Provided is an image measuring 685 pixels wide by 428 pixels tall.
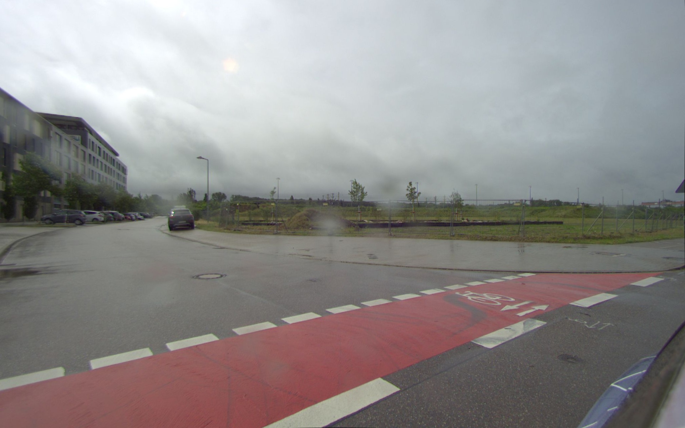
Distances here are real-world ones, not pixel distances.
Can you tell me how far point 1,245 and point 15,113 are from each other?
47.7 meters

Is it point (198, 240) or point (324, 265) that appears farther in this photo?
point (198, 240)

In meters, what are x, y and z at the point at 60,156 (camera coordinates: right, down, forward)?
(-52.36, -9.80, 66.84)

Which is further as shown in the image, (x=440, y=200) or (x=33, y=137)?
(x=33, y=137)

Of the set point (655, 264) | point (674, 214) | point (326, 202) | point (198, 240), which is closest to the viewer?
point (655, 264)

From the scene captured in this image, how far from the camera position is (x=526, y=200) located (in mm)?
17733

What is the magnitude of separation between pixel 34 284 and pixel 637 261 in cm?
1499

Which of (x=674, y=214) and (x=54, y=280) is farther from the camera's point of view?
(x=674, y=214)

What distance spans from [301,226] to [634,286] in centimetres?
2116

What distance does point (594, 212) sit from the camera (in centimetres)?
1925

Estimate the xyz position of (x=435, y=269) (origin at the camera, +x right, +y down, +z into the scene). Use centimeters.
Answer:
(254, 150, 926)

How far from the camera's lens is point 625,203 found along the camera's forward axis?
76.7 ft

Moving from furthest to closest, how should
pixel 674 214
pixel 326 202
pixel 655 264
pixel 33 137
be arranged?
pixel 33 137 > pixel 674 214 > pixel 326 202 > pixel 655 264

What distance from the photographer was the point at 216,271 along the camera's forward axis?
8382mm

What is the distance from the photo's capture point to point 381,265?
31.9 ft

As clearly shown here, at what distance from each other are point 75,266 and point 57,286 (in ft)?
10.9

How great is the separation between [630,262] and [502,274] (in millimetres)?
4672

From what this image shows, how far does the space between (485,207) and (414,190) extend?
31.2 m

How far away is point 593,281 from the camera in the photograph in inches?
297

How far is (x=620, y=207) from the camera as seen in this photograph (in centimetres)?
2281

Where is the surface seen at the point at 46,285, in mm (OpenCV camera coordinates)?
(-5499, 1382, 6686)

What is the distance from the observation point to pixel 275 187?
54.9m

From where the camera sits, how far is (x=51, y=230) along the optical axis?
24304 mm
